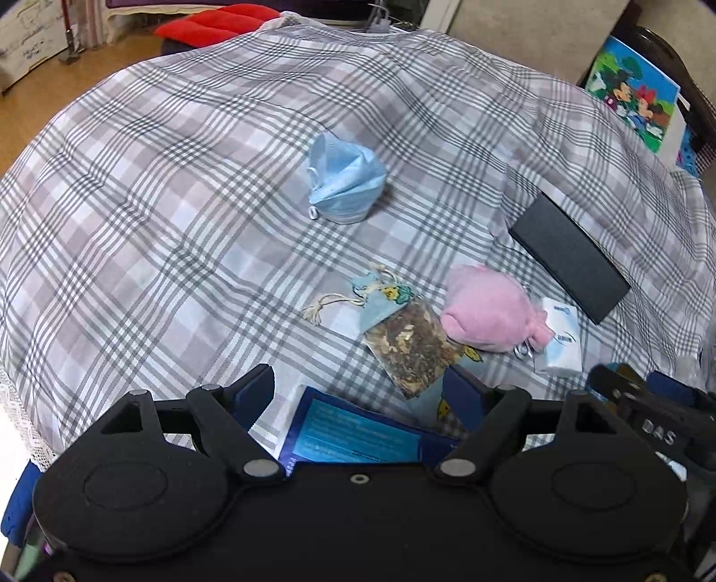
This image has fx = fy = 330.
how far is the pink drawstring pouch seen at (490,314) from the herb sachet seen at (410,347) in real life
[centimeters] Answer in JSON.

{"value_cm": 7.3}

how far is the crumpled blue face mask seen at (347,184) from the dark blue tissue pack seen at (354,432) in real life
[centimeters] Answer in JSON.

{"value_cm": 21.5}

how far is the black case seen at (568,255) from the white tissue pack seen at (560,340) in real life
[centimeters] Answer in JSON.

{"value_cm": 11.6}

how far is the printed blue pouch seen at (381,298) from the surface at (461,312) in real life
[centimeters] Answer in JSON.

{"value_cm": 6.7}

how far is the surface at (302,300) from the surface at (562,304) in real life
[centimeters] Answer in JSON.

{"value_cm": 26.0}

how far is the surface at (135,283) from the surface at (566,139) in real life
[centimeters] Answer in JSON.

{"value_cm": 65.3}

